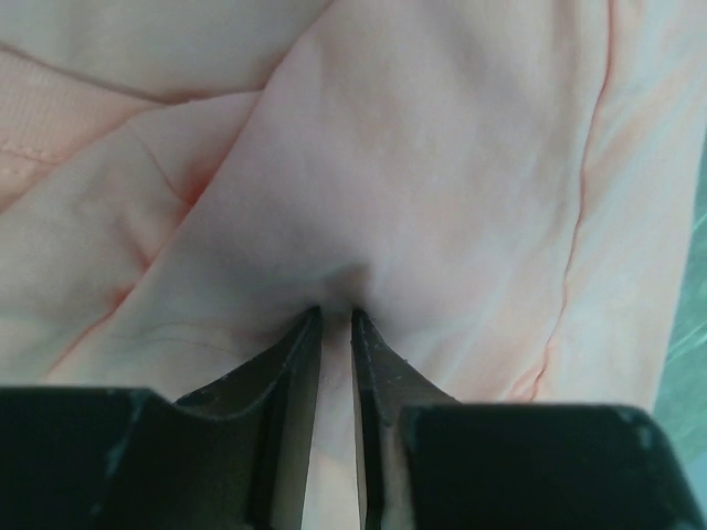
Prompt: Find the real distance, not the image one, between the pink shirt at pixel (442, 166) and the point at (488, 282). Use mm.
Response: Estimated: 57 millimeters.

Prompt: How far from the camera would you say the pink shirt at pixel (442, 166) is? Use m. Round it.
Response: Roughly 0.14 meters.

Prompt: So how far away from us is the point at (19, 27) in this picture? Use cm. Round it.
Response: Around 8 centimeters.

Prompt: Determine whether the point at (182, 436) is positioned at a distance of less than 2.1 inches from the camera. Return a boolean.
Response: true

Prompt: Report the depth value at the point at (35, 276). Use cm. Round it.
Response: 10 centimeters.

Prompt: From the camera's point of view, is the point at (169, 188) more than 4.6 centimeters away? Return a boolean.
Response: true

